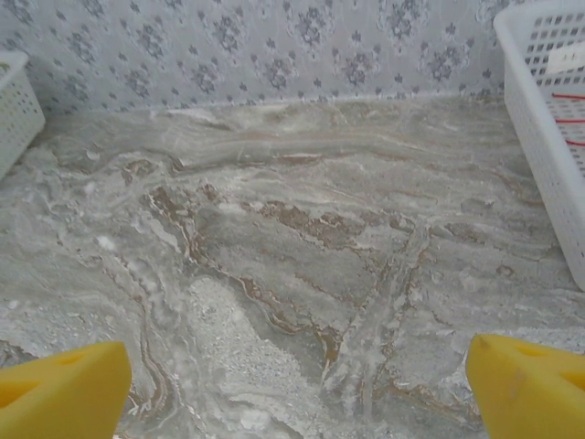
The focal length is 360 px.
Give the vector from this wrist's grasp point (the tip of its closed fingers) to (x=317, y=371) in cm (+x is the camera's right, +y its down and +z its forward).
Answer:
(1.9, 9.4, 21.1)

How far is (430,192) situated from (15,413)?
1.300 ft

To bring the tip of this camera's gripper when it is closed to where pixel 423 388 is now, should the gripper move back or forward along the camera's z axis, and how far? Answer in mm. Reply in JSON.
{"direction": "forward", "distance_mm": 191}

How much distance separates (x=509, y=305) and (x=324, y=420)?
187 mm

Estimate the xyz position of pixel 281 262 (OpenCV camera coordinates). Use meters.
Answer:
(-0.013, 0.045, 0.373)

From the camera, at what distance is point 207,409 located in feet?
0.983

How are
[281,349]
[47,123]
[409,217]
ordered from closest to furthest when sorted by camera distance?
[281,349] → [409,217] → [47,123]

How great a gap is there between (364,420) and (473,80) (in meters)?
0.453

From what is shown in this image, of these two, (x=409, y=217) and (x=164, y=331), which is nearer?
(x=164, y=331)

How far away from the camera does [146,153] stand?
51.6 cm

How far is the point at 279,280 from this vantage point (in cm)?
36.2

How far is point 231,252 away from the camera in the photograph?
39.0cm

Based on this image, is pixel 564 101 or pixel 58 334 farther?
pixel 564 101

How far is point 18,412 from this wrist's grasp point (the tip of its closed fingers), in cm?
5.8

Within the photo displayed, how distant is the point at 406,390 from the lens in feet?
0.937

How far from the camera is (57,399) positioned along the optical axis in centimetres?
6.8

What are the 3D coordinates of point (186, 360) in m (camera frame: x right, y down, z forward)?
(-0.099, 0.130, 0.328)

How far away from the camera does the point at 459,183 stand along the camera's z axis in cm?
39.7

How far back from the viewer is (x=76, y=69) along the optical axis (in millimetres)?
563

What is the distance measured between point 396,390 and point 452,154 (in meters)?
0.278

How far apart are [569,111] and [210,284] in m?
0.467

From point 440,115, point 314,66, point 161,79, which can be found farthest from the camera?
point 161,79

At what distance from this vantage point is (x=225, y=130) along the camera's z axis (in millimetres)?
518

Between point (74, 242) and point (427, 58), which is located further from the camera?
point (427, 58)

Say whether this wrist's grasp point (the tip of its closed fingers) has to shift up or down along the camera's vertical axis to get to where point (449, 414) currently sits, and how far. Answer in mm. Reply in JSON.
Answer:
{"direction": "down", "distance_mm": 114}

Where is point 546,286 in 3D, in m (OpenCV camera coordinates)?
(0.226, 0.060, 0.316)

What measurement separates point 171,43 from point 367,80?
0.286m
